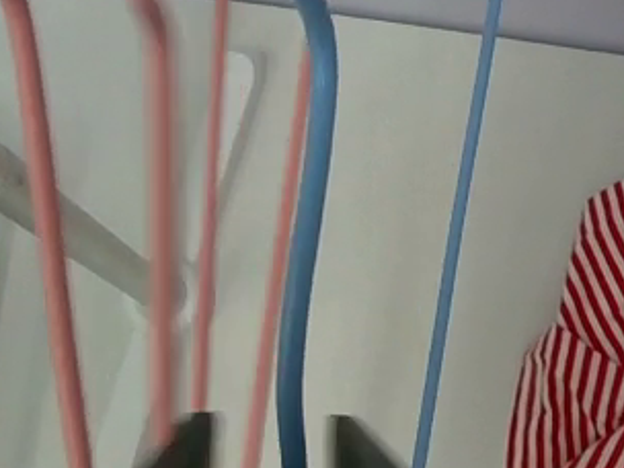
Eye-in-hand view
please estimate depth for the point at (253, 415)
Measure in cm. 52 centimeters, roughly.
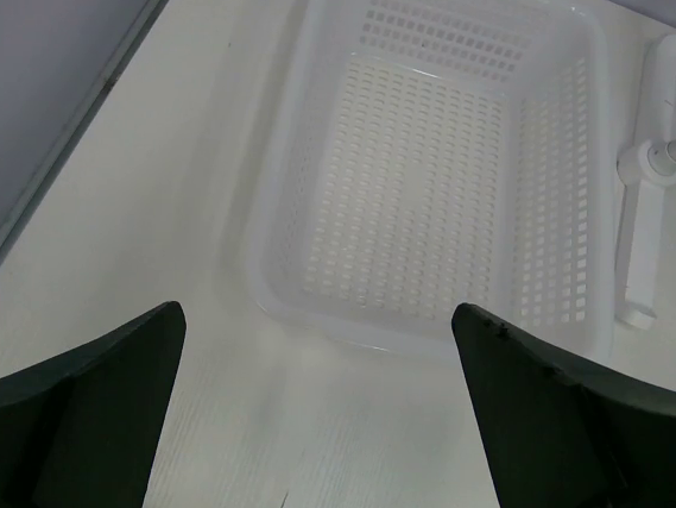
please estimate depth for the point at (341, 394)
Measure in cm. 38 centimeters, roughly.
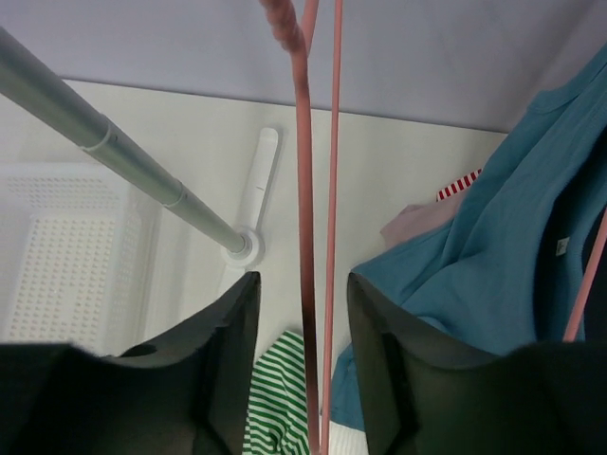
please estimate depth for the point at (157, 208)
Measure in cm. 57 centimeters, roughly.
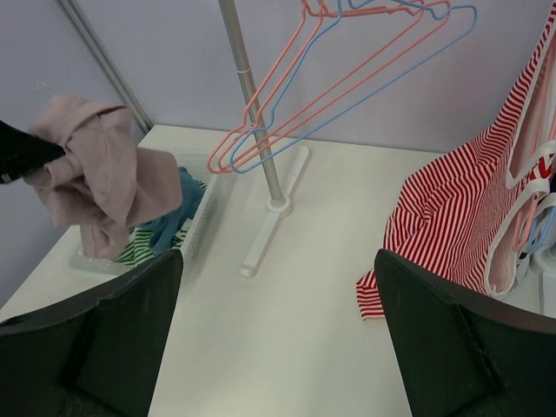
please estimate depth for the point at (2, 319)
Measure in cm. 75 centimeters, roughly.
